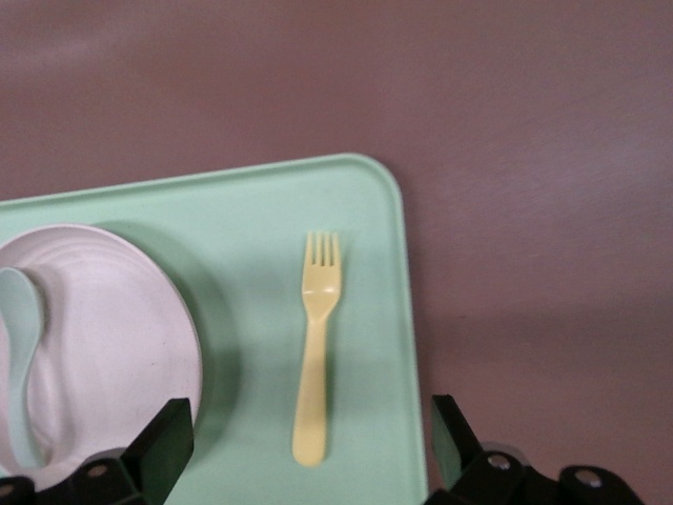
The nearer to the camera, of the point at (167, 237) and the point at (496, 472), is the point at (496, 472).
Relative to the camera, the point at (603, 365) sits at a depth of 9.5in.
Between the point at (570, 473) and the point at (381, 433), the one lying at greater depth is the point at (381, 433).
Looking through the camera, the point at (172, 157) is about 11.2in away.
